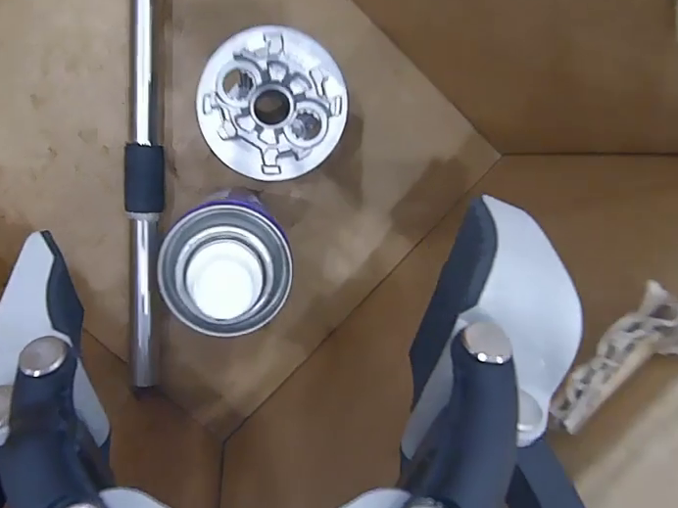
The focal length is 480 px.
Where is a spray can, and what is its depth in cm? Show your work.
Location: (226, 266)
Opposite edges: (185, 214), (265, 324)
Span in pixels = √((265 - 185)² + (324 - 214)²) = 136 px
Real span ≈ 5.4 cm
Depth = focal length · real span / span in pixels = 480 · 5.4 / 136 = 19.1 cm
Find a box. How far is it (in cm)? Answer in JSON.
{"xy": [575, 8], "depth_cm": 12.2}
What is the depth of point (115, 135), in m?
0.24
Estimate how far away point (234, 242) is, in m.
0.19
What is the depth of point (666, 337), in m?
0.10
